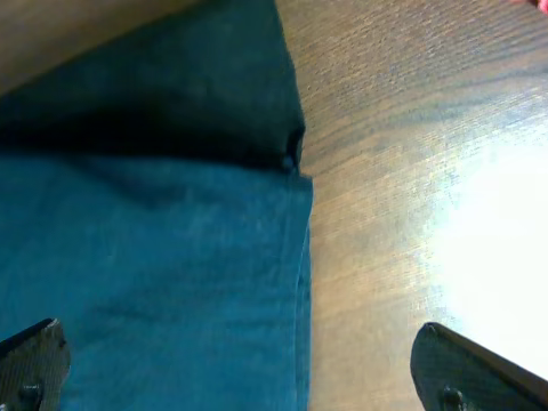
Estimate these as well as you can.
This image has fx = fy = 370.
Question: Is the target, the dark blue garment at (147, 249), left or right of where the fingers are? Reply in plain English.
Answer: To line up with the dark blue garment at (147, 249), the gripper must shift left.

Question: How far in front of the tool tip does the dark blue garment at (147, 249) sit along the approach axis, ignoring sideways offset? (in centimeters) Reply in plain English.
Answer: Looking down the gripper's axis, the fingertips are behind the dark blue garment at (147, 249) by 15.6 cm.

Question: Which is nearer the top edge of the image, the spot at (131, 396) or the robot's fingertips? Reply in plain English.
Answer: The robot's fingertips are nearer the top of the image than the spot at (131, 396).

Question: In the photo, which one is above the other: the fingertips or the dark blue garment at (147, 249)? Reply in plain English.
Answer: The dark blue garment at (147, 249) appears above the fingertips in the photo.

